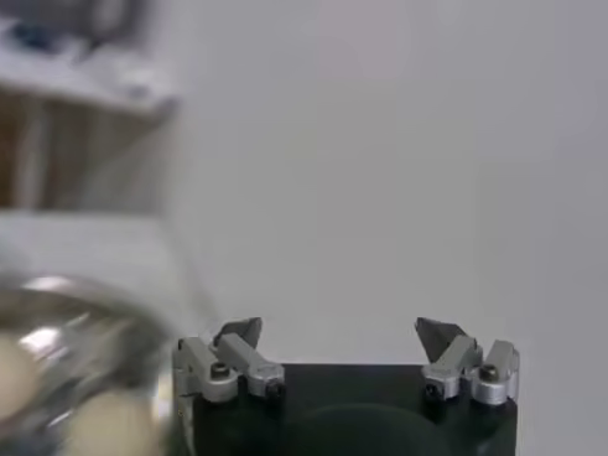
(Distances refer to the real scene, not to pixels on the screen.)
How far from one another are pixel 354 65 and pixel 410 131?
12.0 centimetres

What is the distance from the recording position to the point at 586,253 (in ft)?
0.90

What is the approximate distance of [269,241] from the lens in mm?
588

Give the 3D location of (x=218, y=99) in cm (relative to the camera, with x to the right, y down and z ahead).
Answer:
(-14.9, -22.5, 71.8)

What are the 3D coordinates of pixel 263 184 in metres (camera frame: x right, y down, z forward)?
(-0.060, -0.065, 0.603)

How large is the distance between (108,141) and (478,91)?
1.12 metres

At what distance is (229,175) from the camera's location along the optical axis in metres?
0.68

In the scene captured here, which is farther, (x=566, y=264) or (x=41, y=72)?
(x=41, y=72)

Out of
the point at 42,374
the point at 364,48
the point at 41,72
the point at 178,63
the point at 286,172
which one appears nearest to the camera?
the point at 42,374

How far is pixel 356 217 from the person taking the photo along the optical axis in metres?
0.45

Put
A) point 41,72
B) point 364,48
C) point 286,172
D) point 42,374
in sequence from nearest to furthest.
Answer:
point 42,374 < point 364,48 < point 286,172 < point 41,72

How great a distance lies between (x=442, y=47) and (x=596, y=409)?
1.041 feet

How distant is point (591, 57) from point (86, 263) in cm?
73.5

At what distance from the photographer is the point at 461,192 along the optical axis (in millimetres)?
349

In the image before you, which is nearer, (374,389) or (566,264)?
(374,389)

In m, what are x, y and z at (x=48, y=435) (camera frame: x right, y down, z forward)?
(-0.213, 0.174, 0.345)

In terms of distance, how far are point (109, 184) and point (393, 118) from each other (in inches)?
39.28

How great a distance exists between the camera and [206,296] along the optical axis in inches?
28.97

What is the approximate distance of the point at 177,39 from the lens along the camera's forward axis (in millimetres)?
861

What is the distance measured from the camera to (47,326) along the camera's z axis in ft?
1.24

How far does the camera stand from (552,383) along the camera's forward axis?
28.8cm

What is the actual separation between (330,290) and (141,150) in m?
0.71

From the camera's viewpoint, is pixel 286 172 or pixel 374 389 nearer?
pixel 374 389
